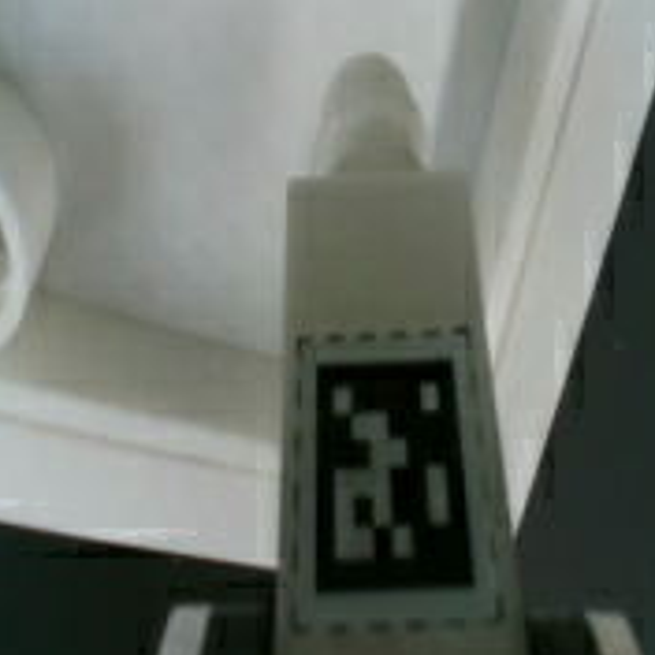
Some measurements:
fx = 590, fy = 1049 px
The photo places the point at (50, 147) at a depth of six inches.
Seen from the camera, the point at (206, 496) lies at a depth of seven inches.
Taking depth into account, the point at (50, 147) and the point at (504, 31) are five inches apart.
